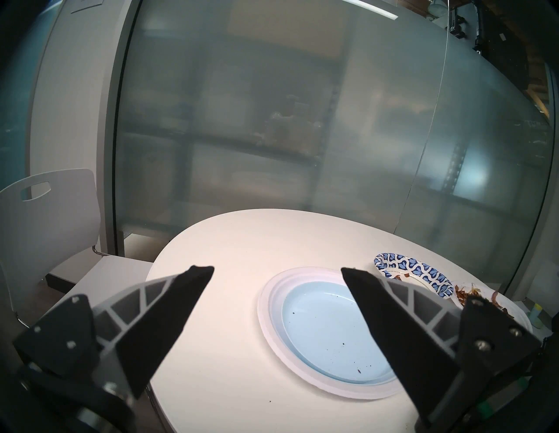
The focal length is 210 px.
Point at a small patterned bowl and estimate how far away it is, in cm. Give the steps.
Pixel: (428, 275)
Edge pixels: (374, 258), (453, 287)
Apparent size = √((453 − 374)² + (287 − 258)²) = 84 px
Physical size ≈ 18.1 cm
Distance = focal length × physical size / apparent size = 210 × 18.1 / 84 = 45.3 cm
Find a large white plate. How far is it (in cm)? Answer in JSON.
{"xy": [313, 325], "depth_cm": 29.8}
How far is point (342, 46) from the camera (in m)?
0.757
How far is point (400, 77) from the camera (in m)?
0.801
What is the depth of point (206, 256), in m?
0.419
